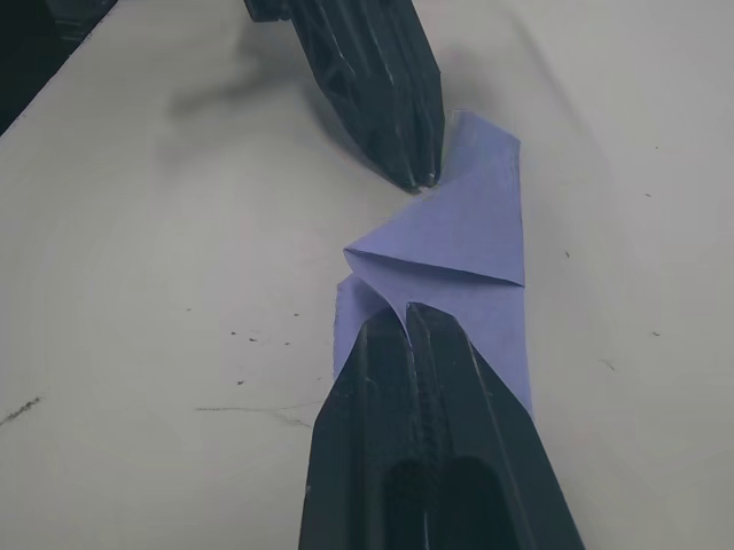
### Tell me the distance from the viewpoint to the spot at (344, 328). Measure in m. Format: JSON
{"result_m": 0.107}

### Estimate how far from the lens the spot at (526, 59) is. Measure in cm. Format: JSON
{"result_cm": 18.9}

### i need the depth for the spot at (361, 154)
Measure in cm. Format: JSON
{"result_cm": 14.4}

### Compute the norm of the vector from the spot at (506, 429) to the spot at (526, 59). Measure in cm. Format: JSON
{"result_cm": 17.6}

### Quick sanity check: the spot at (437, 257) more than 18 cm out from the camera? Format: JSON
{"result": false}

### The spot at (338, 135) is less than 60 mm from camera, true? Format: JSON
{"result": false}

